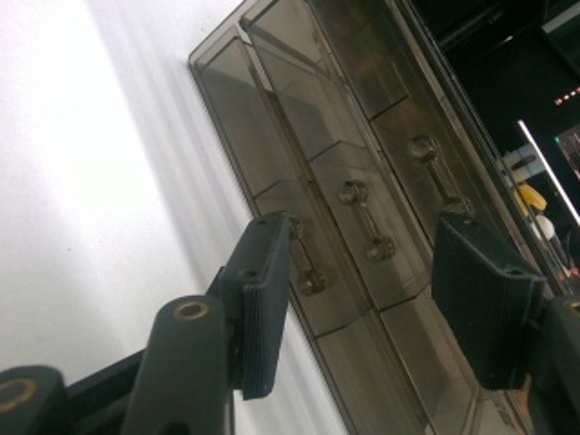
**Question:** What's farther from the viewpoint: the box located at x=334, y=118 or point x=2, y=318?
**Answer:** The box located at x=334, y=118

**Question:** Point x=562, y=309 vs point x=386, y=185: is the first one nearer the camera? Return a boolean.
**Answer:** True

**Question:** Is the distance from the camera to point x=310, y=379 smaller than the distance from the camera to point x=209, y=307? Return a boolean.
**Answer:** False

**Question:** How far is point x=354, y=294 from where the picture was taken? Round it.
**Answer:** 16cm

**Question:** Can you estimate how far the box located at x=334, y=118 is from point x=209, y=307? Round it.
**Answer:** 12cm

